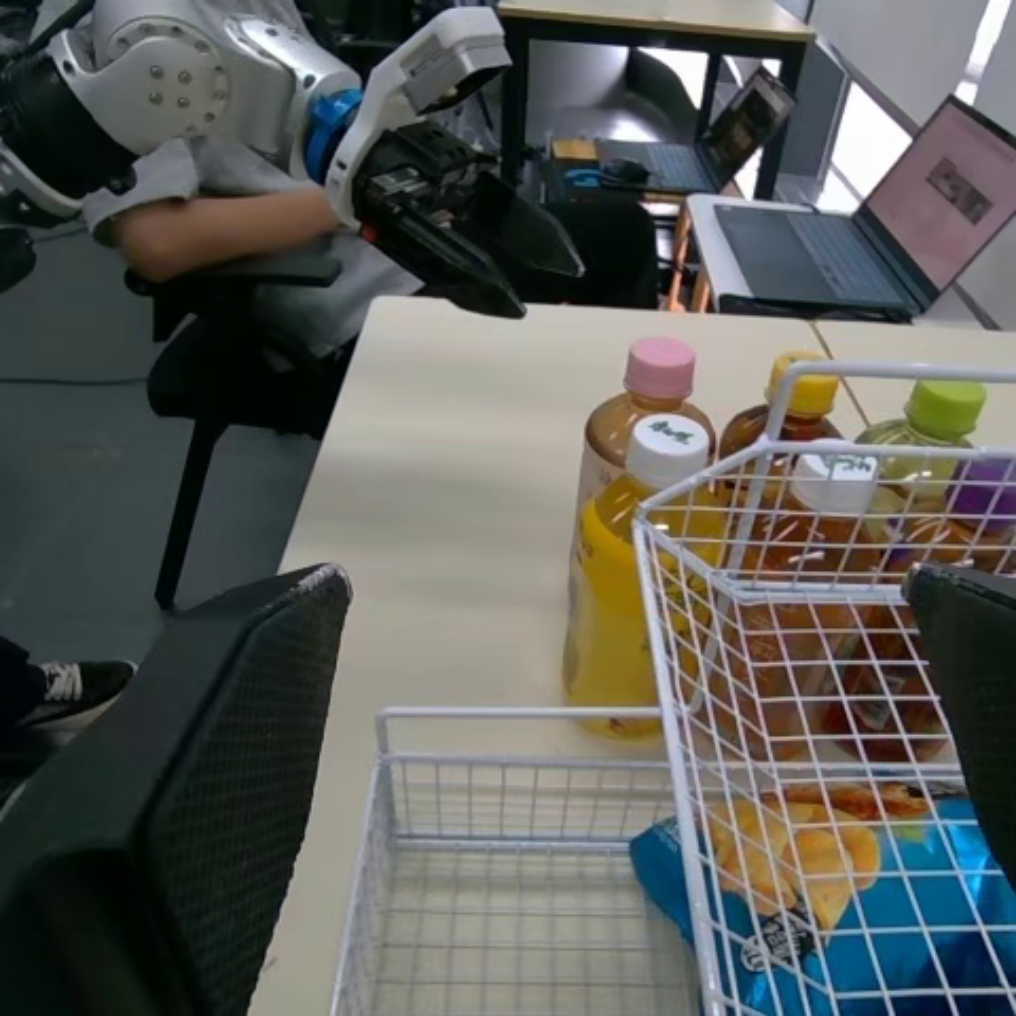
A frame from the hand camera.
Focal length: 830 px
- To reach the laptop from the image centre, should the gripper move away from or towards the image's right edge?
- Towards
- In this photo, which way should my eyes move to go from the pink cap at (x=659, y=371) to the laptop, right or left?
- Right
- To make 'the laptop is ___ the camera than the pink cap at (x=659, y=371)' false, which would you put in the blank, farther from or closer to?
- Closer to
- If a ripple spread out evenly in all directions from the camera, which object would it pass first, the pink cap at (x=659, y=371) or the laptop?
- The pink cap
